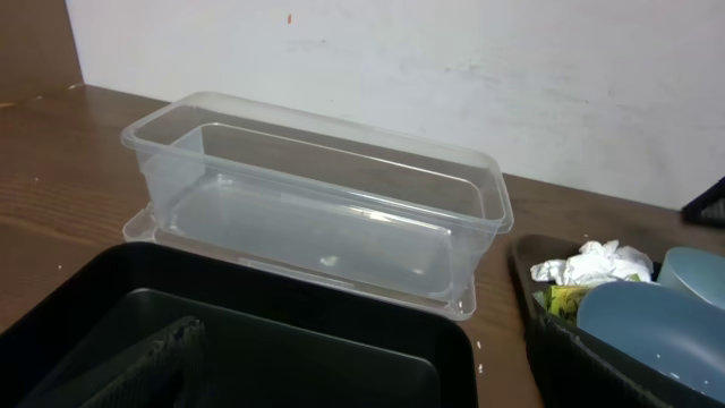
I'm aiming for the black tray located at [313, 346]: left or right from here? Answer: left
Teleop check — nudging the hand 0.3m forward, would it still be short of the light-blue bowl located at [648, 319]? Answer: Nope.
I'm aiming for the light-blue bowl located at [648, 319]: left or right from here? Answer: right
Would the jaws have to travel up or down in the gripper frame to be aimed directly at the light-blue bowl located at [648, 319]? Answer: down
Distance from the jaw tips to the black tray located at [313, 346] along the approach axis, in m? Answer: 0.130
